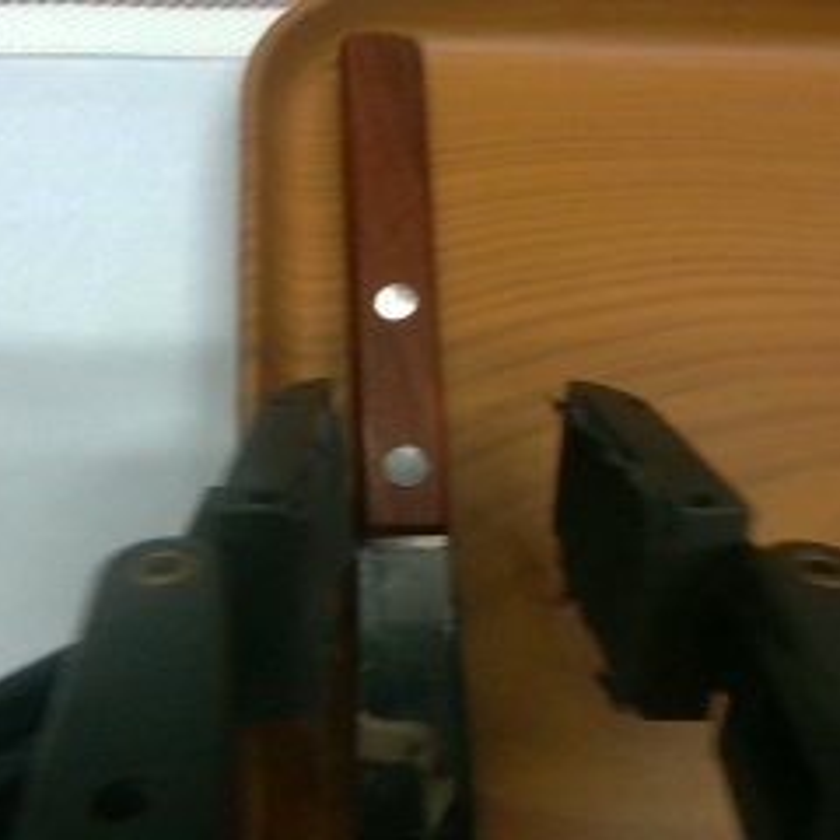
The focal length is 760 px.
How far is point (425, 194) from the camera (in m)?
0.131
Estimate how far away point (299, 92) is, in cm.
14.6
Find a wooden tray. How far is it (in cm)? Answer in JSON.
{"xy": [778, 194], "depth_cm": 14.9}
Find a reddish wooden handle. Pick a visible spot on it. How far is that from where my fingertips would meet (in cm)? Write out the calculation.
Where the fingertips would meet: pixel (442, 471), depth: about 11.4 cm
Reddish wooden handle: pixel (390, 218), depth: about 12.8 cm
Ahead = object depth - fingertip depth = 12.8 - 11.4 = 1.4 cm
Right of the fingertips: about -0.8 cm
Down from the fingertips: about -4.1 cm
Total distance = sqrt(ahead^2 + right^2 + down^2) = sqrt(1.4^2 + (-0.8)^2 + (-4.1)^2) = 4.4 cm
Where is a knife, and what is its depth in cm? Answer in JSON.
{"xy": [411, 719], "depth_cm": 8.3}
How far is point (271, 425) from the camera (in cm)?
8.8
